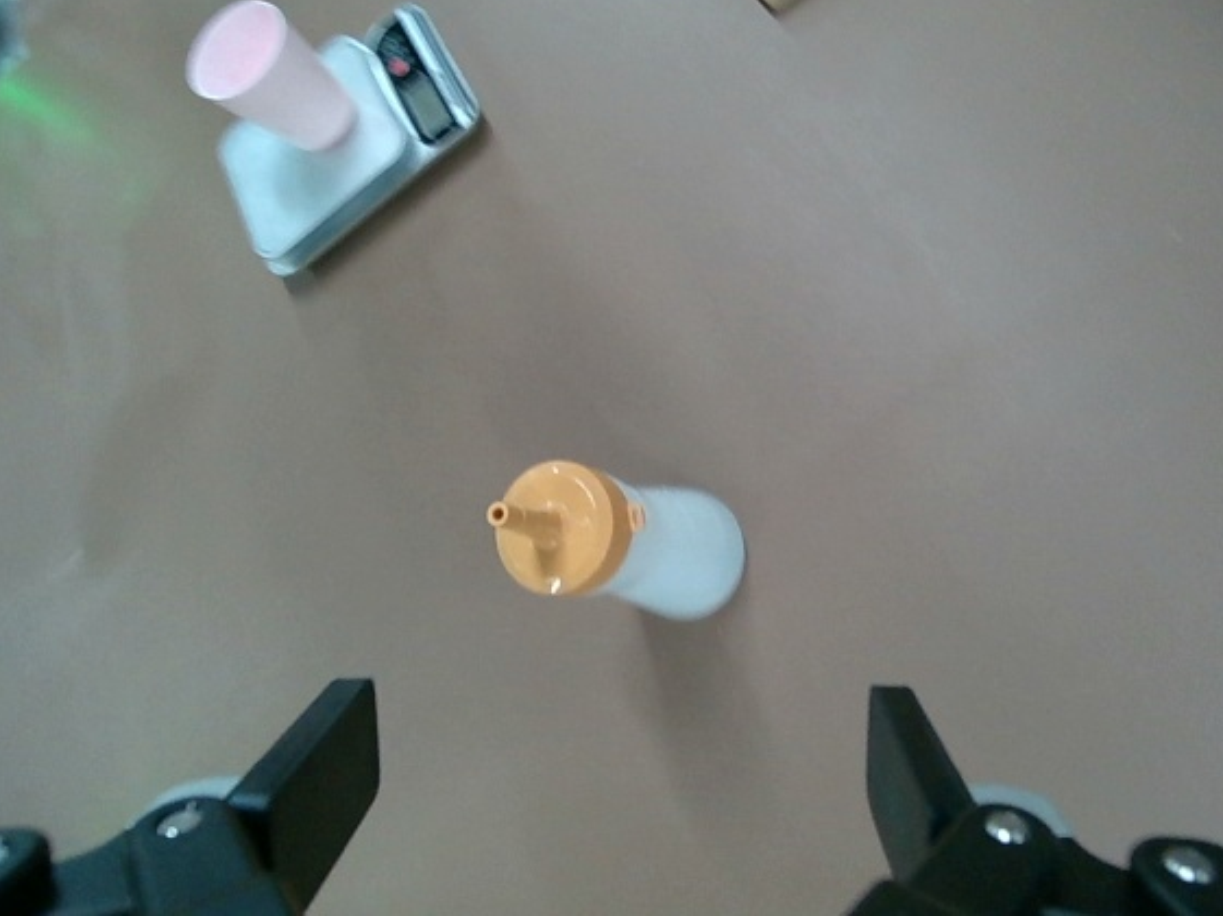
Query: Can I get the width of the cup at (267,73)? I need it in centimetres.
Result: 6.7
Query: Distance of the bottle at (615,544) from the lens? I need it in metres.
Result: 0.327
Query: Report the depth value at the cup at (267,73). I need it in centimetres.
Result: 54.5
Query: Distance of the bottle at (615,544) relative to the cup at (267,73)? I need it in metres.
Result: 0.424
